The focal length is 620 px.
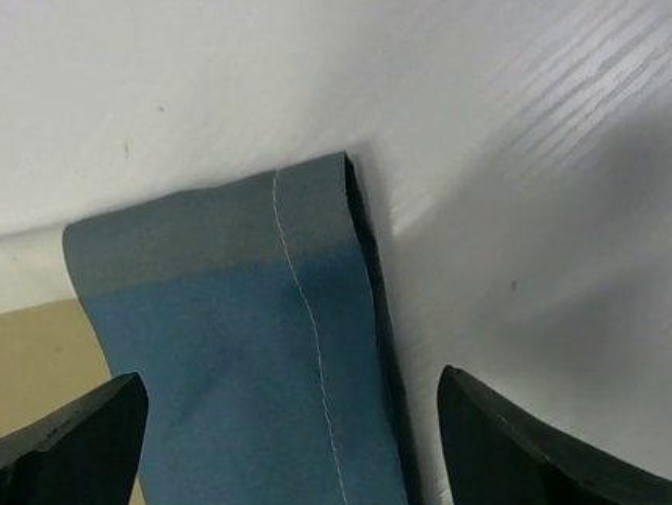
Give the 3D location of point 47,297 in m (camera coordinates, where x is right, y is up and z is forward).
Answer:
(-0.111, -0.017, 0.233)

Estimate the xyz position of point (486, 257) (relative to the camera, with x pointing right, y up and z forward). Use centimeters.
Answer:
(3.9, -0.1, 16.2)

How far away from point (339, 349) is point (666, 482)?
0.361ft

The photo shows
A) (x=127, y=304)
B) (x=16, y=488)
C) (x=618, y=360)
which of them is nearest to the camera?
(x=16, y=488)

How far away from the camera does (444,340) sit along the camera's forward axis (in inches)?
6.65

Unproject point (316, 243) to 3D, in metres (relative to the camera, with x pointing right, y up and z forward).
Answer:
(-0.006, 0.002, 0.178)

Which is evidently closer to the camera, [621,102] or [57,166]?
[621,102]

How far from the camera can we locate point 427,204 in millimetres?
166

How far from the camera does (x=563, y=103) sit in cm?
15.1

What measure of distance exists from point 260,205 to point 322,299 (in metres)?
0.03

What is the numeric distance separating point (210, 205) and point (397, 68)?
0.231 feet

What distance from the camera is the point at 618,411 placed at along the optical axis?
15.4 cm

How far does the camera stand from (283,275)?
7.30 inches

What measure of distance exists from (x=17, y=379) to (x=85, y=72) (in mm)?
128

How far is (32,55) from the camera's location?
223 mm

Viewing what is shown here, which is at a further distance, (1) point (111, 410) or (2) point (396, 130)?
(2) point (396, 130)

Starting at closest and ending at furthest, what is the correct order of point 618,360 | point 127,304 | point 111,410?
point 111,410
point 618,360
point 127,304

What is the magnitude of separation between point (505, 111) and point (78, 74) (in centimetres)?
14.5

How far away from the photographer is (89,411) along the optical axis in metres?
0.11

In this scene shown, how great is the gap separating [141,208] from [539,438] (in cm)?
15.3

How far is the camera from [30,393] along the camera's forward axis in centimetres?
24.5

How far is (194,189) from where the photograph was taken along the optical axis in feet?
0.64

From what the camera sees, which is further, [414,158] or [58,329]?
[58,329]
